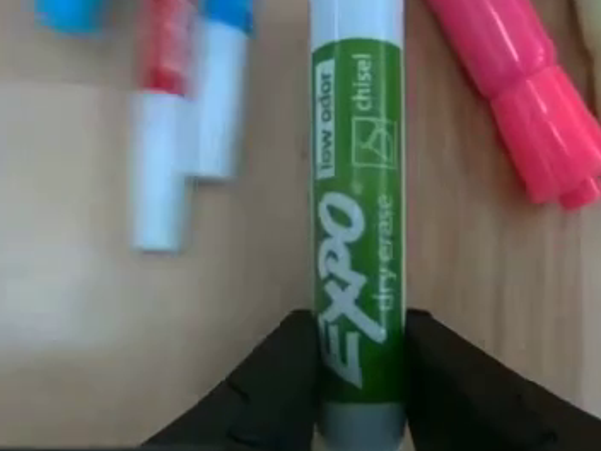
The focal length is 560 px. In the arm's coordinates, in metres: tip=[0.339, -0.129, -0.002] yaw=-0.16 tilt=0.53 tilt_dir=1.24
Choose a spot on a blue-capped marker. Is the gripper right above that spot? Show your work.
Blue-capped marker: at (62, 12)
Spot straight below the gripper: (362, 339)
Error right in the picture ~ -0.057 m
Error up in the picture ~ 0.058 m
Picture right, in the arm's axes = (cos(yaw), sin(yaw)) = (cos(-0.16), sin(-0.16)) = (0.987, -0.159)
Picture up, in the arm's axes = (-sin(yaw), cos(yaw)) = (0.159, 0.987)
Move = error right * picture right + error up * picture up = -0.057 * (0.987, -0.159) + 0.058 * (0.159, 0.987) = (-0.047, 0.066) m
New position = tip + move = (0.339, -0.129) + (-0.047, 0.066) = (0.292, -0.063) m
Distance to move = sqrt((-0.047)**2 + 0.066**2) = 0.081 m
Lined up (within 0.02 m)? 0.081 >= 0.02, so no
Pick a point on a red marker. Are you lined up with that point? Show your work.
Red marker: at (161, 125)
Spot straight below the gripper: (362, 339)
Error right in the picture ~ -0.040 m
Error up in the picture ~ 0.039 m
Picture right, in the arm's axes = (cos(yaw), sin(yaw)) = (cos(-0.16), sin(-0.16)) = (0.987, -0.159)
Picture up, in the arm's axes = (-sin(yaw), cos(yaw)) = (0.159, 0.987)
Move = error right * picture right + error up * picture up = -0.040 * (0.987, -0.159) + 0.039 * (0.159, 0.987) = (-0.033, 0.045) m
New position = tip + move = (0.339, -0.129) + (-0.033, 0.045) = (0.306, -0.084) m
Distance to move = sqrt((-0.033)**2 + 0.045**2) = 0.056 m
Lined up (within 0.02 m)? 0.056 >= 0.02, so no
